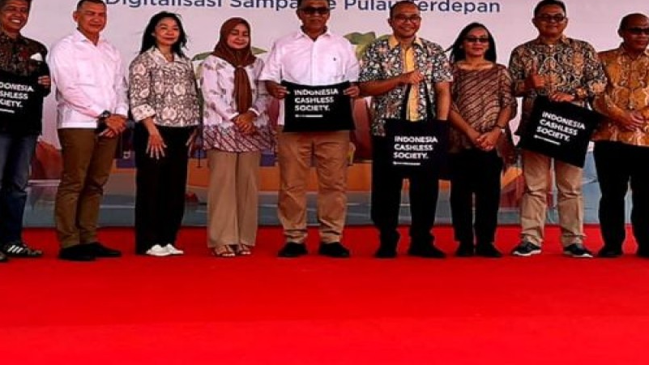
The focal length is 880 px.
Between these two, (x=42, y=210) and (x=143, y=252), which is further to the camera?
(x=42, y=210)

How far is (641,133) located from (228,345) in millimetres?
3122

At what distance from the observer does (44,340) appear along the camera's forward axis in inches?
97.2

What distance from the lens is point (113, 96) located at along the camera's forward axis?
15.3 ft

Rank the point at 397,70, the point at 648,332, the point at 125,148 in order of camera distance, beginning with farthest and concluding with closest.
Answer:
the point at 125,148 > the point at 397,70 > the point at 648,332

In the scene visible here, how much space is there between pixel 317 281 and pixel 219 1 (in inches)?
120

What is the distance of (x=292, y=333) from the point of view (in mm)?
2583

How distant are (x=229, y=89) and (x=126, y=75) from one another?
1.93ft

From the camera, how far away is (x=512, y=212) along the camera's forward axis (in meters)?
6.56

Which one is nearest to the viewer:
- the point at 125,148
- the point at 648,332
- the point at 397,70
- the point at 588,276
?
the point at 648,332

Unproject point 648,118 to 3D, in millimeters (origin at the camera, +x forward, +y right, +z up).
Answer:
(4741, 1717, 338)

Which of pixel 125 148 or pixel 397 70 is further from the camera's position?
pixel 125 148

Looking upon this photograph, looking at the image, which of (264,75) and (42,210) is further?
(42,210)

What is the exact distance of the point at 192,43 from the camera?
6.18 meters

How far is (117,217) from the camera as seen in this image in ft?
20.4

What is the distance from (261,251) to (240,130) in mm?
715

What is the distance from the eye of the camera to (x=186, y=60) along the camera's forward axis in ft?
15.8

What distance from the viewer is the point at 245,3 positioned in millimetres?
6217

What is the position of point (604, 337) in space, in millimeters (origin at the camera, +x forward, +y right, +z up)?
(2579, 808, -445)

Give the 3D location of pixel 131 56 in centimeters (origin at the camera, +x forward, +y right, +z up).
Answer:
(614, -135, 88)

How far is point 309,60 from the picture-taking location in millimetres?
4691

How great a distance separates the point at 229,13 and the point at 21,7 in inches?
79.6

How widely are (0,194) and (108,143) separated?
23.9 inches
